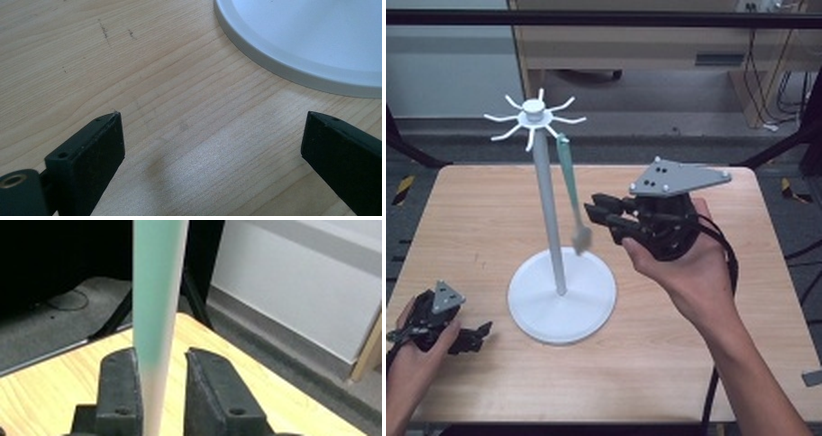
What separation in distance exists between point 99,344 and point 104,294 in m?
1.342

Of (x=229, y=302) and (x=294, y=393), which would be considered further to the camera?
(x=229, y=302)

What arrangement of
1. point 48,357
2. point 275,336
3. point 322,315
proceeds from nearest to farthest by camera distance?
point 48,357
point 322,315
point 275,336

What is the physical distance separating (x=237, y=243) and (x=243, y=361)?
1213 mm

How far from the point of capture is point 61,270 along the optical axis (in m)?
1.693

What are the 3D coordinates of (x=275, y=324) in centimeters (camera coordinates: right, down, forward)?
(33.9, -0.9, 178.2)

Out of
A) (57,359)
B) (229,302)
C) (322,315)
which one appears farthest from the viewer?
(229,302)

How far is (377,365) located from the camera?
1717 mm

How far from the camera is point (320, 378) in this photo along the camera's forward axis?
1.615 meters

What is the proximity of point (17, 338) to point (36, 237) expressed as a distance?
0.407 meters

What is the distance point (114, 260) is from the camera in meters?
1.868

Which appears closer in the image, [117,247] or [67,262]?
[67,262]

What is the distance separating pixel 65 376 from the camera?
575 millimetres

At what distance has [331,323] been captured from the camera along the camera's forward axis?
1611 mm

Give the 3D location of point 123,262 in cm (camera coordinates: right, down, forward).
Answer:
(-31.7, -30.4, 192.0)

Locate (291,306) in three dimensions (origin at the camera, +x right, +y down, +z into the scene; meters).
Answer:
(0.389, -0.082, 1.709)

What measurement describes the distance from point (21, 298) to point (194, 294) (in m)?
0.701

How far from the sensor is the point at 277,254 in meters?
1.682

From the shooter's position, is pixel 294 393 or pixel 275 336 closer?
pixel 294 393

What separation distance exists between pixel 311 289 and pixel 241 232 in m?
0.376

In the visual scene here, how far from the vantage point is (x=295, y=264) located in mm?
1639

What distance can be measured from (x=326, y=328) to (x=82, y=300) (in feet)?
3.433

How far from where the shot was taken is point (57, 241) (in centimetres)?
161.1
